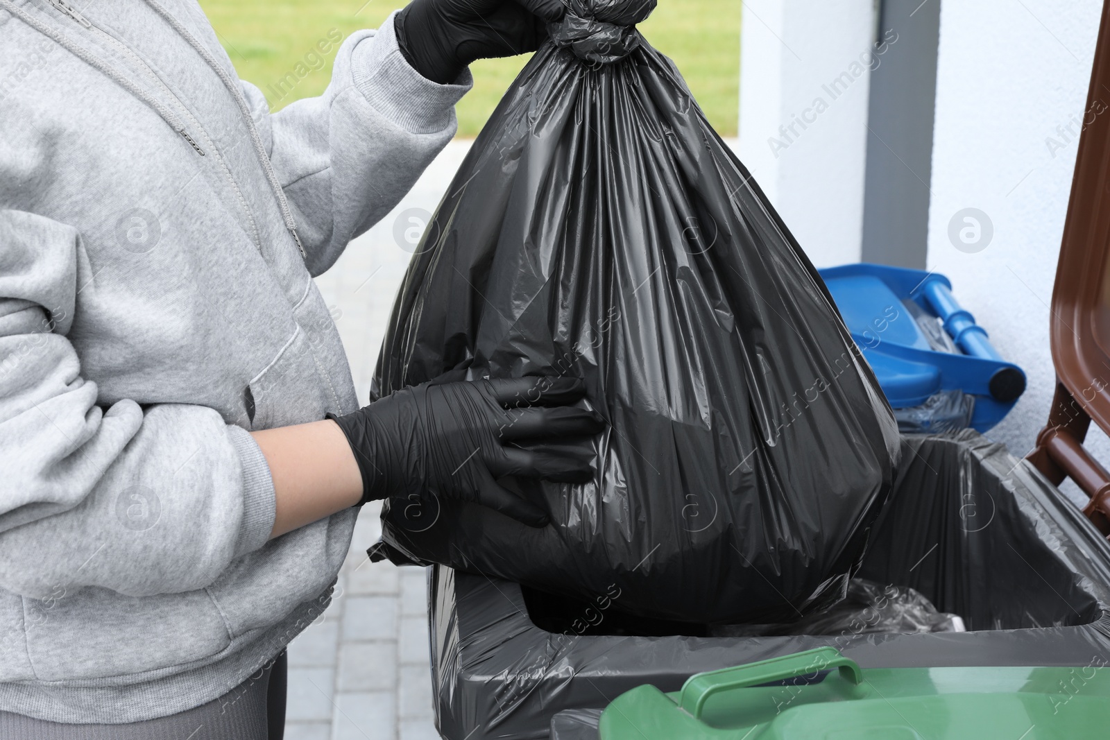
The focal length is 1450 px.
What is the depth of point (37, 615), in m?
1.065
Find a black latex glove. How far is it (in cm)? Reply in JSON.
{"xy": [473, 440], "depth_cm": 114.4}
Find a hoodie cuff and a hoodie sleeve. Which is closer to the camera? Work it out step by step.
Hoodie cuff: pixel (253, 493), depth ≈ 106.1 cm
Hoodie sleeve: pixel (355, 141), depth ≈ 126.7 cm
Compare the depths: 106.1 < 126.7
Closer: hoodie cuff
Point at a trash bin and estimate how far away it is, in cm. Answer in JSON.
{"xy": [925, 347], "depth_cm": 162.9}
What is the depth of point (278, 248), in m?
1.159
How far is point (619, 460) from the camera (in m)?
1.141
